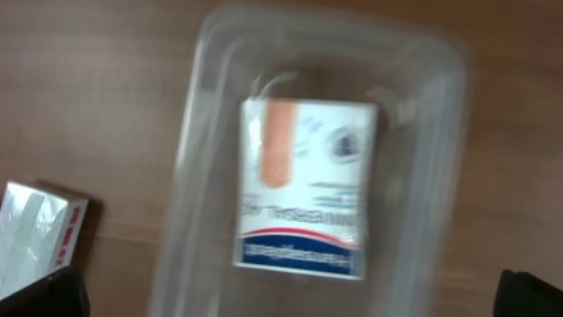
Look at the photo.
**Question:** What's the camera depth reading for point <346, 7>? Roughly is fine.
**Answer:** 315 millimeters.

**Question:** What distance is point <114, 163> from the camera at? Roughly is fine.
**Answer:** 340 millimeters.

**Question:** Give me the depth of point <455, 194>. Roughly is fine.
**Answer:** 306 millimeters.

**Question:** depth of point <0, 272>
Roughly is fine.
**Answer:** 321 millimeters.

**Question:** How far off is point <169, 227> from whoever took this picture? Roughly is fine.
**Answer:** 335 millimeters.

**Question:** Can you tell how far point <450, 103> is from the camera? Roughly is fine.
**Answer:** 305 millimeters.

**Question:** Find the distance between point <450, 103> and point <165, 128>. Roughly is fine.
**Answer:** 215 millimeters.

